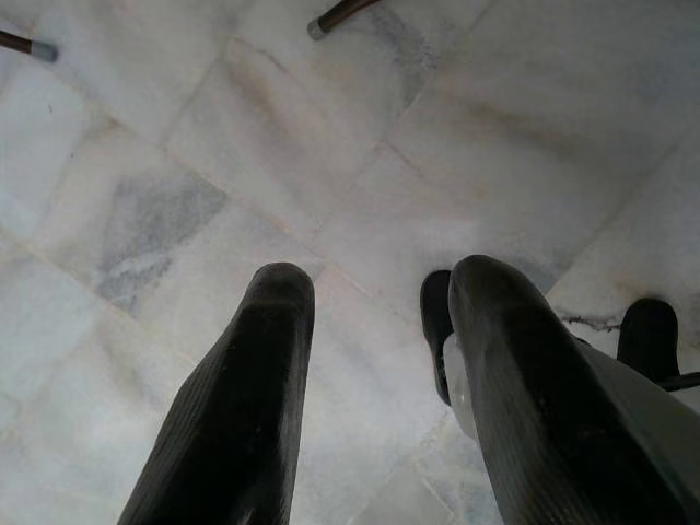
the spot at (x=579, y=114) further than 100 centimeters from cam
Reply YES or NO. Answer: NO
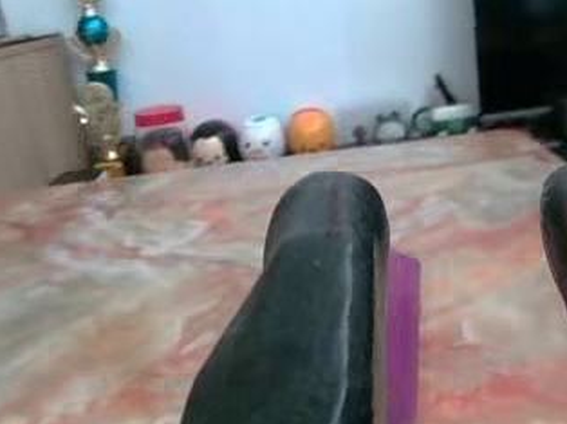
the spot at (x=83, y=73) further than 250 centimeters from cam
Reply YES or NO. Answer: NO
